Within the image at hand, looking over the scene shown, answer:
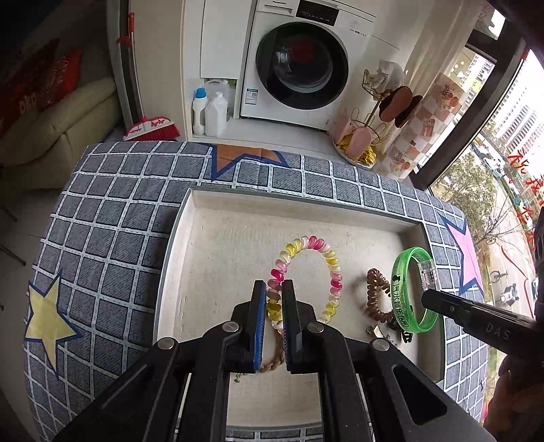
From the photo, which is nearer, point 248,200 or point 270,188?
point 248,200

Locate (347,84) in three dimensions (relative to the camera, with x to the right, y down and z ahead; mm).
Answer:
(427, -857, 944)

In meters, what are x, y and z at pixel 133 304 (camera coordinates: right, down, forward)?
(-0.136, 0.070, 0.162)

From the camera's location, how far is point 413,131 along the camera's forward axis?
71.8 centimetres

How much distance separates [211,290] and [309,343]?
5.09 inches

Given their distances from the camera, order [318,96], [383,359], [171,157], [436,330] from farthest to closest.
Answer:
[318,96]
[171,157]
[436,330]
[383,359]

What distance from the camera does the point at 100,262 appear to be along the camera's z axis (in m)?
0.170

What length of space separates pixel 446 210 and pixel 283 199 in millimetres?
358

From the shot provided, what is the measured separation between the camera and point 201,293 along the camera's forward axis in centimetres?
17.9

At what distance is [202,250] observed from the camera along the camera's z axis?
200 millimetres

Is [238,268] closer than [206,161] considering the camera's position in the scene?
Yes

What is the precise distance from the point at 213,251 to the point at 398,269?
169 millimetres

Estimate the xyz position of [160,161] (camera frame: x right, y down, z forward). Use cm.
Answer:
(-15.4, -9.7, 24.3)

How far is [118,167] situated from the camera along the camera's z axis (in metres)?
0.229

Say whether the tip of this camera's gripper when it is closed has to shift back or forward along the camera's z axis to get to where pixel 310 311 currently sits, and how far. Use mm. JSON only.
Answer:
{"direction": "back", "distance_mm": 37}

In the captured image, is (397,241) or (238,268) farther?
(397,241)

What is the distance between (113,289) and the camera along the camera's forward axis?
0.162 metres

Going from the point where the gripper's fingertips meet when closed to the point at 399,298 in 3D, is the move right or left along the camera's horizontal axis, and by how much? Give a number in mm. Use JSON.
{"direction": "right", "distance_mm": 96}

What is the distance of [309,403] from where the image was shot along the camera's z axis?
14.5 cm

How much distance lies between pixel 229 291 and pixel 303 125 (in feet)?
4.494

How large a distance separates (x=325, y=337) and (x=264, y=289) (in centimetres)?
4.8

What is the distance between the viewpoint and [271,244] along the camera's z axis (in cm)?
21.5

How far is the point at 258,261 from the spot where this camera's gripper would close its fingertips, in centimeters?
7.5

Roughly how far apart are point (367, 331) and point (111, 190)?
1.146 feet

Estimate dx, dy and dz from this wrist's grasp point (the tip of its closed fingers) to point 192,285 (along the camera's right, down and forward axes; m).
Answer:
(-0.076, 0.014, 0.051)

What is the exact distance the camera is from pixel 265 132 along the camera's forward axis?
1193 millimetres

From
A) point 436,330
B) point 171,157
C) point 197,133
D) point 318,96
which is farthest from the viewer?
point 197,133
